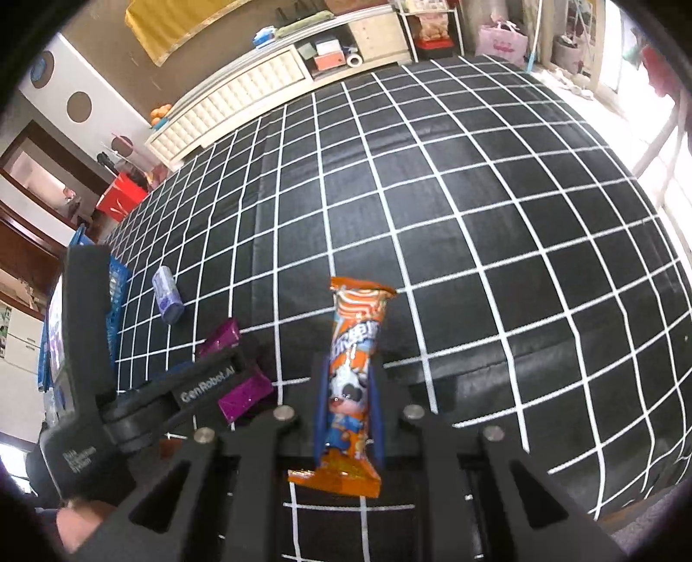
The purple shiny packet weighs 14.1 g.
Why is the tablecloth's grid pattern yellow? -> The grid lines on the cloth are white, not yellow.
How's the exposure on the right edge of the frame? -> It's blown out in places by bright light at the upper right.
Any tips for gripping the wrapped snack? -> Squeeze gently to avoid crushing it.
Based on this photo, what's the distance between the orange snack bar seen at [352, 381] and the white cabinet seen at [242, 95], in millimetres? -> 1683
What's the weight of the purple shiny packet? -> The purple shiny packet weighs 14.1 g.
